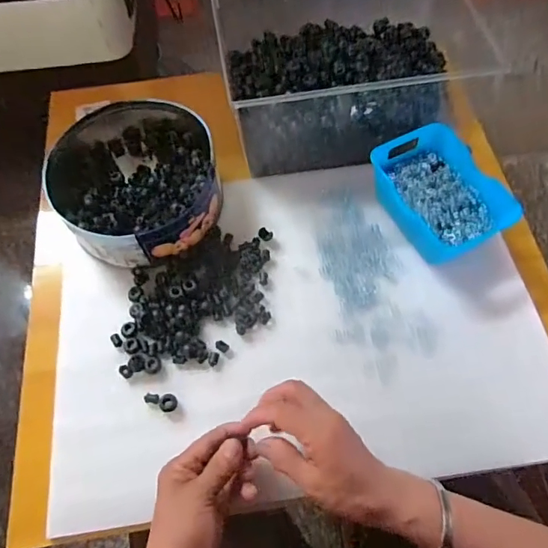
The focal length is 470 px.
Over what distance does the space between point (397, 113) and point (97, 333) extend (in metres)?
0.426

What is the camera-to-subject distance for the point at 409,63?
1.922ft

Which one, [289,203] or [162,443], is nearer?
[162,443]

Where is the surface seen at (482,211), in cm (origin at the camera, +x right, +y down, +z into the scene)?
(23.3, -7.0, 52.0)

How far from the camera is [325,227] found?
1.836ft

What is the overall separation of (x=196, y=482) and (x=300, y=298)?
0.218 meters

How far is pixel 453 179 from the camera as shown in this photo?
54.2cm

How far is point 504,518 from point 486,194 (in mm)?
326

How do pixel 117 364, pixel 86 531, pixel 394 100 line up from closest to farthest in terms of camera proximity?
1. pixel 86 531
2. pixel 117 364
3. pixel 394 100

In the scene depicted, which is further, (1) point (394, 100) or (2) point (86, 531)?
(1) point (394, 100)

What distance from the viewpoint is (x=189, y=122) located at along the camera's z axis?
57.2cm

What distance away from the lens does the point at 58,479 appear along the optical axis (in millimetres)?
442

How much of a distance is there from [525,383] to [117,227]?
46.1 centimetres

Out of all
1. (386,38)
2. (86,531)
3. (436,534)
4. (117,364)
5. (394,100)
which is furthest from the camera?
(386,38)

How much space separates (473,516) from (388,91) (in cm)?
43.5

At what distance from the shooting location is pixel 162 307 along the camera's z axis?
1.650ft

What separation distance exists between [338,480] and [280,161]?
0.370m

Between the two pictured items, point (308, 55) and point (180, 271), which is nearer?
point (180, 271)

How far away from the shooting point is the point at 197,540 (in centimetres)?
37.0

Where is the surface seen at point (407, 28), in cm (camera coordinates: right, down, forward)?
(18.0, -33.0, 62.6)

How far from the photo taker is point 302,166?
22.70 inches

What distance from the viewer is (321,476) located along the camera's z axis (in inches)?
14.33

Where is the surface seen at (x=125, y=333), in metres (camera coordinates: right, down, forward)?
(-0.158, 0.063, 0.495)
